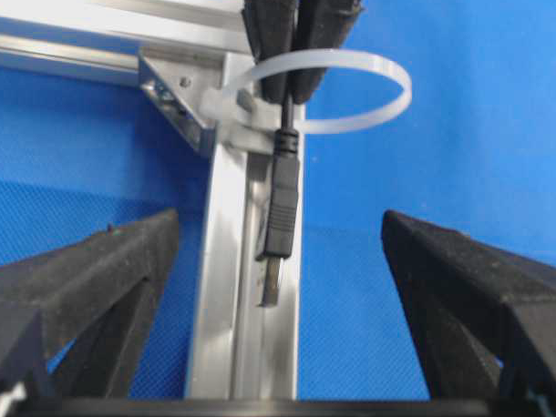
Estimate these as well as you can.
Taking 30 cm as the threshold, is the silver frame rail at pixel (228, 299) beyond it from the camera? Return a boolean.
false
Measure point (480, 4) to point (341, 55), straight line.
Roughly 17.2 cm in a straight line.
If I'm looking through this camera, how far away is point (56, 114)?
21.7 cm, roughly.
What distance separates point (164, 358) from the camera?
Roughly 18.6 cm.
